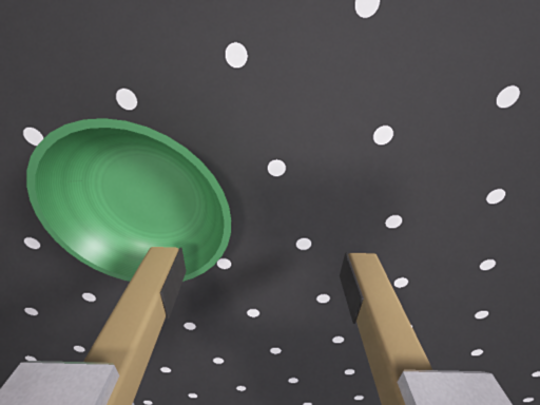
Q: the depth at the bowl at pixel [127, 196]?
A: About 124 mm.
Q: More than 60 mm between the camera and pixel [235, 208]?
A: Yes.
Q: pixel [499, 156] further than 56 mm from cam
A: Yes.
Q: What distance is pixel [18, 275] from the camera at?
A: About 160 mm.
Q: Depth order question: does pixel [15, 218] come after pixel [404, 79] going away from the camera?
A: Yes.
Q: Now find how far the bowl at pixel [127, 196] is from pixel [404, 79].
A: roughly 128 mm
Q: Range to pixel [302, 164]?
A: It's roughly 119 mm from the lens.
